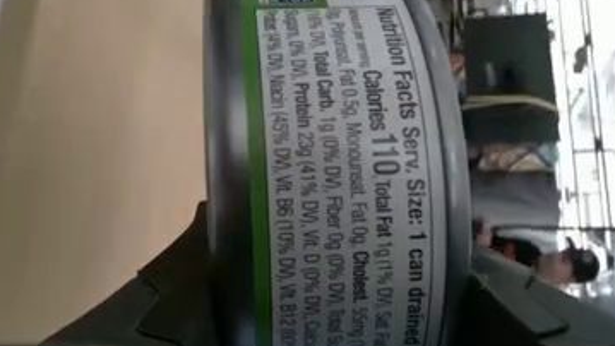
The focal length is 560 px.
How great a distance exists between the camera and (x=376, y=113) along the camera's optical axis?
7.9 cm

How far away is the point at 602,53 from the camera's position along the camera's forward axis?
390.7cm

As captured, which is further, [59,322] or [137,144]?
[137,144]

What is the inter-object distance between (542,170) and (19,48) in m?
4.035

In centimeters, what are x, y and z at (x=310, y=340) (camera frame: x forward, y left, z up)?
(8.1, 0.0, -2.4)

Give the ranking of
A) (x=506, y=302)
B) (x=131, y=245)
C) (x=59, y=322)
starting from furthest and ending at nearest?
(x=131, y=245) → (x=59, y=322) → (x=506, y=302)

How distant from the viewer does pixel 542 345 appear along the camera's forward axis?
0.209ft

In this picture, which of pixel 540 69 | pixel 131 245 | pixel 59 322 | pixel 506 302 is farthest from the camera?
pixel 540 69

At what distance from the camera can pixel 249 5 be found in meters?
0.084

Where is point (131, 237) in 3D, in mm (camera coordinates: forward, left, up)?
(159, 51, -18)

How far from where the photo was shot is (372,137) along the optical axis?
0.258 feet

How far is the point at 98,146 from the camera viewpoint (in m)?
0.144

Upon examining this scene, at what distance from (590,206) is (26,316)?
4.104 metres

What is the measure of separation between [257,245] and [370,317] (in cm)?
1.9

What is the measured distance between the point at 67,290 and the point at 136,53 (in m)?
0.070

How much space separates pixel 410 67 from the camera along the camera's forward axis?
83 millimetres

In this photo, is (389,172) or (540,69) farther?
(540,69)

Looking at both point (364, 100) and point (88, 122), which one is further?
point (88, 122)

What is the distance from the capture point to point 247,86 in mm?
78

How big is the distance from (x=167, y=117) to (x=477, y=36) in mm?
2709

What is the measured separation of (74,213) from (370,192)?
0.089 metres

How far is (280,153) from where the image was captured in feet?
0.250

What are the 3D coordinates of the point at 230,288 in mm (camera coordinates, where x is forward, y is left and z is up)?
(78, 11, -16)
